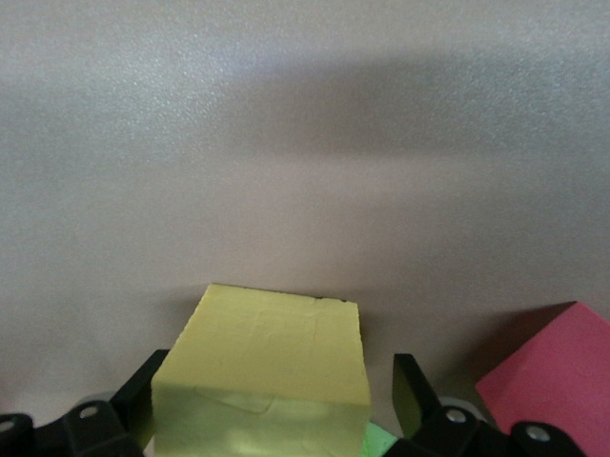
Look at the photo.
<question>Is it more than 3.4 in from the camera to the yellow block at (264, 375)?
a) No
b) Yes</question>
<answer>b) Yes</answer>
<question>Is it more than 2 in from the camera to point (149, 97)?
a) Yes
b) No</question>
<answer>a) Yes</answer>
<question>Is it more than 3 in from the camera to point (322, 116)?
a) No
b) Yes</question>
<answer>b) Yes</answer>
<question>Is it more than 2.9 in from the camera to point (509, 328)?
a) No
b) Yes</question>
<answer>b) Yes</answer>
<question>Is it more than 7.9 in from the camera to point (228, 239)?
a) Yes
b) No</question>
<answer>b) No</answer>
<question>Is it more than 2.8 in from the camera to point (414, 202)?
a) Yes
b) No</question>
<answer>a) Yes</answer>
